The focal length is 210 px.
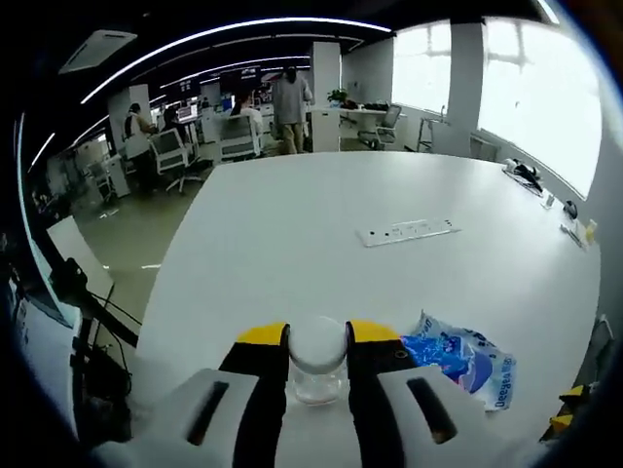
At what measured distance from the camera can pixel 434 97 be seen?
251.7cm

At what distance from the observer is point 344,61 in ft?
16.52

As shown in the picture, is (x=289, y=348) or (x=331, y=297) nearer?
(x=289, y=348)

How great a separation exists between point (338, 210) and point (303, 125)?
7.788 ft

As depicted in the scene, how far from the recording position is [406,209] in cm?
50.9

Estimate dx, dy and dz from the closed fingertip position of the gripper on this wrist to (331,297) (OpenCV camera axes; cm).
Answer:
(2.4, 5.3, 18.8)

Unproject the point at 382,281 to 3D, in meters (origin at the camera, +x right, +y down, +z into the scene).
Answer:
(0.110, 0.084, 0.333)

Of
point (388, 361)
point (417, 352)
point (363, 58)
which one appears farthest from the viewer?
point (363, 58)

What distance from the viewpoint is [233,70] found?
2.06 m

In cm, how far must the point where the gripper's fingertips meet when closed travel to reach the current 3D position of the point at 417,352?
17.8

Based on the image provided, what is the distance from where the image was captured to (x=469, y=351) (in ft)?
0.56

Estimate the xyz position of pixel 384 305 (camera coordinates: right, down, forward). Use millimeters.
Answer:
(105, 115, 296)

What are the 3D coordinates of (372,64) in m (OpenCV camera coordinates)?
(1.395, -4.283, 3.835)

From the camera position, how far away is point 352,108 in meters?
2.93

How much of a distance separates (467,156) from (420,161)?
988 millimetres

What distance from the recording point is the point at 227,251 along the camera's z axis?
39.3 cm

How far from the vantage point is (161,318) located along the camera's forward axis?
25.8 cm

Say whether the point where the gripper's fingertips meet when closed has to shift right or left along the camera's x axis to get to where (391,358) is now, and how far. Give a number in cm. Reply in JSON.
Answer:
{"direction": "right", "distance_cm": 3.3}

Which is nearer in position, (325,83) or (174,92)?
(174,92)

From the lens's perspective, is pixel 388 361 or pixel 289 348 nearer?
pixel 388 361

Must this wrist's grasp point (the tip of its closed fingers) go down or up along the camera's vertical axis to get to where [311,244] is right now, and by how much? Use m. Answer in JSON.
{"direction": "up", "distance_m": 0.026}

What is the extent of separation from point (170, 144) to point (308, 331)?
8.980 ft

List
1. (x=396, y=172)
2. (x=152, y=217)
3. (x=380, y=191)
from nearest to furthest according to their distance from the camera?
(x=380, y=191) < (x=396, y=172) < (x=152, y=217)

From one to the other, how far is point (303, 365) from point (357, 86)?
21.261 ft

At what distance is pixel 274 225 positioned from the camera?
45.7cm

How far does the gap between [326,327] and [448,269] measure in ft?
1.15

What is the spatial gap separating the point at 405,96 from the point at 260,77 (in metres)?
2.84
